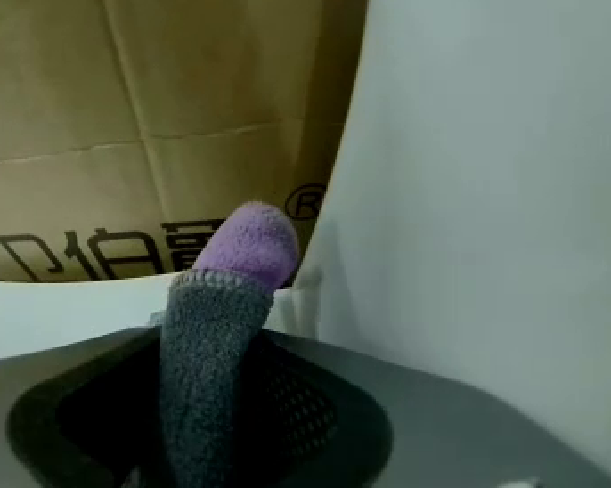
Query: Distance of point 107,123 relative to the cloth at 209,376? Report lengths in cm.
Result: 11.9 centimetres
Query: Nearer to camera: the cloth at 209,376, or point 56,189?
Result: the cloth at 209,376
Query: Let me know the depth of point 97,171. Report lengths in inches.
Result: 4.5 inches
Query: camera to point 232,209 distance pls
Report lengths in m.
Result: 0.171 metres
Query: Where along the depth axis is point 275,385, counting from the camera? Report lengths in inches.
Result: 3.2 inches
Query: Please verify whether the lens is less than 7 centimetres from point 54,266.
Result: no
